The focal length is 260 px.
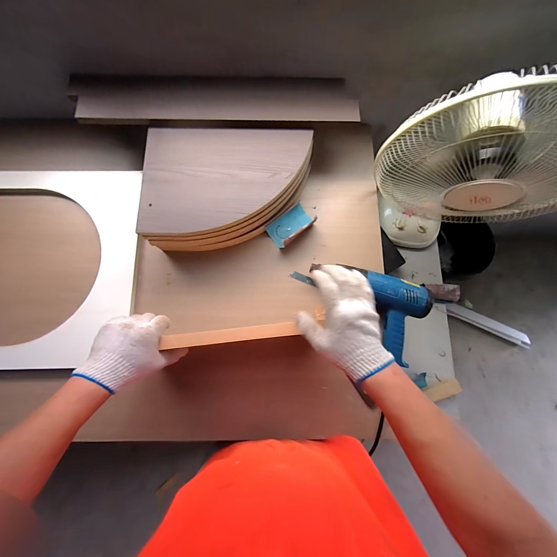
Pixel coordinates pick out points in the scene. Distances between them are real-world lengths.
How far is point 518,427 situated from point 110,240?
1978 millimetres

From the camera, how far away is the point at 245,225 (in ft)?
1.89

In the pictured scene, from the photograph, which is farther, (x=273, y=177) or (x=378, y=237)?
(x=378, y=237)

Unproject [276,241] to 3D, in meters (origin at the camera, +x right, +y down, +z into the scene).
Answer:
(-0.006, -0.092, 0.655)

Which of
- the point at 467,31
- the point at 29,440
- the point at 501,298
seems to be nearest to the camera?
the point at 29,440

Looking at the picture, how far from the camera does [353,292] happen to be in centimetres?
40.0

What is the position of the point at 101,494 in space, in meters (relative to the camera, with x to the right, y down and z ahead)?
(-0.774, 0.945, 1.147)

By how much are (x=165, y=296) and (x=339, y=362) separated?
0.44 meters

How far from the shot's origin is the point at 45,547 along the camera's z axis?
1.02 meters

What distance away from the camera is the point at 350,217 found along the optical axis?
2.228 feet

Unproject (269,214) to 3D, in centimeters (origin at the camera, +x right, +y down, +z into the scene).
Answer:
(-2.1, -14.7, 60.3)

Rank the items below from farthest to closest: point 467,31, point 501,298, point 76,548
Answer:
point 501,298 → point 76,548 → point 467,31

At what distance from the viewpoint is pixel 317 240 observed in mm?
661

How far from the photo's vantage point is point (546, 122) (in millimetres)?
466

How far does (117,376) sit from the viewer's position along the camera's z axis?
0.40 metres

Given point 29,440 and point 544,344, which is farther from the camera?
point 544,344

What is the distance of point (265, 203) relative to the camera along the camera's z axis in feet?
1.84

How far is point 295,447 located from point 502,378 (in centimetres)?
151.4

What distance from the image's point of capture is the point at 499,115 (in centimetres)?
50.4

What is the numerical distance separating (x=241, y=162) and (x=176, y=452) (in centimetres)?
138.9

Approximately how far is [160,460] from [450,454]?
140.6 cm

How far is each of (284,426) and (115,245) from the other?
60.3 centimetres

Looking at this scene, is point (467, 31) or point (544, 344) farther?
point (544, 344)
